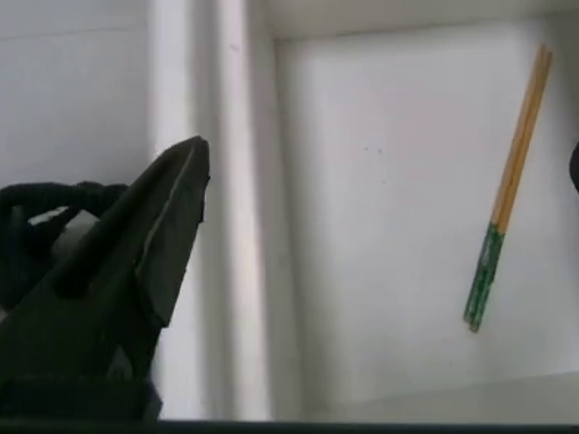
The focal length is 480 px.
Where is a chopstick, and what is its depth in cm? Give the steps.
Pixel: (504, 200)
Opposite edges: (470, 327), (546, 47)
Size in the image = sqrt((546 - 470)^2 + (327 - 47)^2) = 290 px
Real size: about 24.9 cm
Depth = focal length * real size / size in the image = 480 * 24.9 / 290 = 41.2 cm
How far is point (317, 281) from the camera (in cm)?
36.5
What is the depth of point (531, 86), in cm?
41.7
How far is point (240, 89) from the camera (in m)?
0.263
